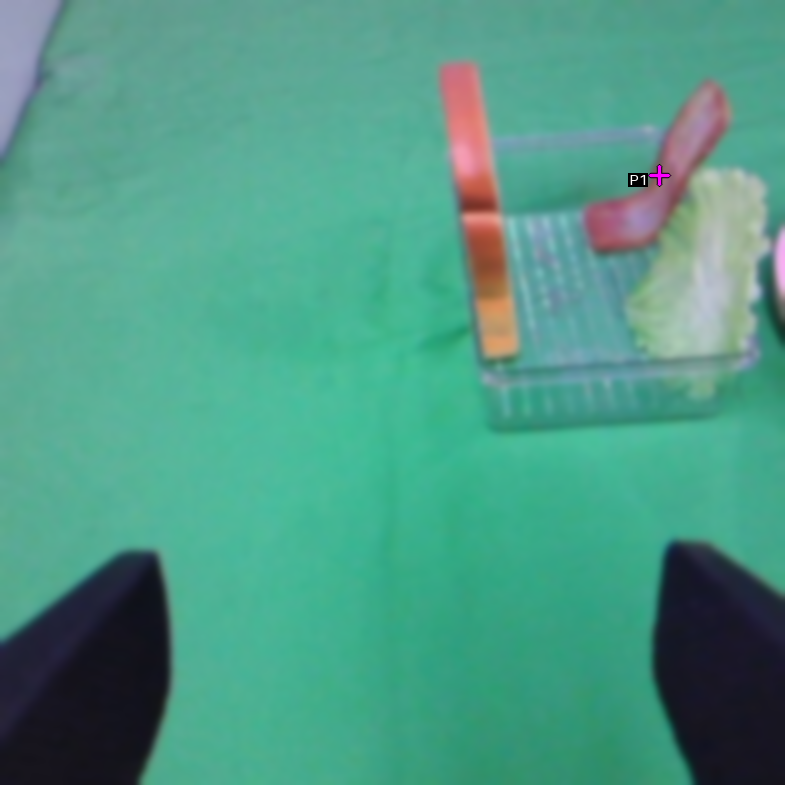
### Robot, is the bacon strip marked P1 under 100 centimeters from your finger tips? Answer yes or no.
yes

